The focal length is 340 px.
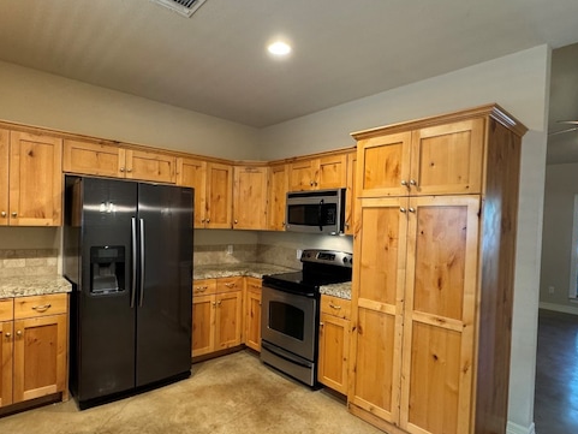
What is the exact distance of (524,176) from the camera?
99.0 inches

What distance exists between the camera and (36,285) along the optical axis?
2.64 meters

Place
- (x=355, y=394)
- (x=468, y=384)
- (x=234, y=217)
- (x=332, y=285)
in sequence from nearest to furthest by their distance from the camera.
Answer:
(x=468, y=384) → (x=355, y=394) → (x=332, y=285) → (x=234, y=217)

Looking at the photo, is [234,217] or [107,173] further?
[234,217]

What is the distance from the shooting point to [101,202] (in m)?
2.70

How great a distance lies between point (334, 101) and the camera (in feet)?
12.4

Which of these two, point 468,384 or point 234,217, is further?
point 234,217

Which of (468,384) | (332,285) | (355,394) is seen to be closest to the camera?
(468,384)

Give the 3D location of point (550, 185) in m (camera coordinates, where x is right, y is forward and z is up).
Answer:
(5.27, 6.94, 0.61)

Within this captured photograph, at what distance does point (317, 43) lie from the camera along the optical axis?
257 cm

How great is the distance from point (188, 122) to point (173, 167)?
2.84 ft

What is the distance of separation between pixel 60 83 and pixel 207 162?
1.54 meters

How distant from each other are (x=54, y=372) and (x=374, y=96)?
3.80 m

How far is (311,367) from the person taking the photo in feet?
10.1

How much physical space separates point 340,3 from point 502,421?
304 centimetres

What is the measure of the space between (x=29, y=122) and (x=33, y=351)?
201cm

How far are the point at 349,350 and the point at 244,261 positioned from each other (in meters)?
2.23

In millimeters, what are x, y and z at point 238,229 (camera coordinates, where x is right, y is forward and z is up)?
(-624, 4163, -156)

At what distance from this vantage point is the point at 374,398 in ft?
8.34

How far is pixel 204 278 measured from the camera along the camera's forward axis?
139 inches

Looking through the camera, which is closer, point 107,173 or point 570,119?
point 107,173

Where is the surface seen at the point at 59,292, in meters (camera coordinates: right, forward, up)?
(-1.82, 2.63, -0.61)

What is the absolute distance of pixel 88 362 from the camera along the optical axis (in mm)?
2639
